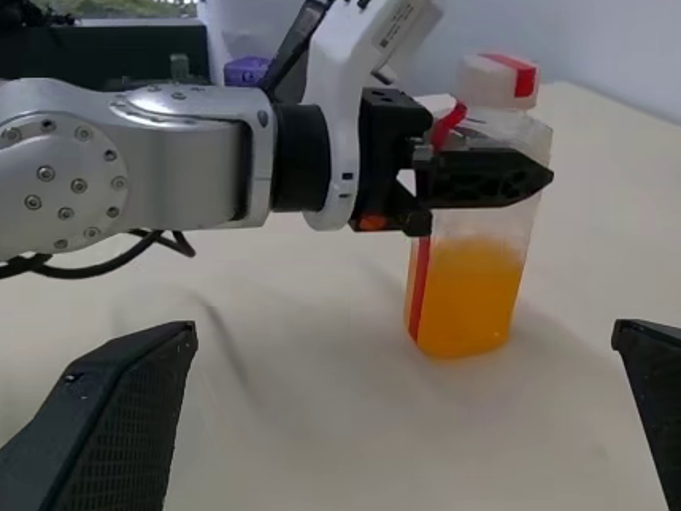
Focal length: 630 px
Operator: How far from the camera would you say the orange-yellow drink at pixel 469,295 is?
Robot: 349 millimeters
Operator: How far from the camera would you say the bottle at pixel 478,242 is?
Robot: 331 millimeters
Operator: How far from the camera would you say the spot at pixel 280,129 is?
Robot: 269 millimeters
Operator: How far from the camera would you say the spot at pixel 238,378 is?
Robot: 331 millimeters
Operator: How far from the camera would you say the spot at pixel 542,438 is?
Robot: 302 millimeters
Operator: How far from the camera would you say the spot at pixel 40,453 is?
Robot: 62 millimeters
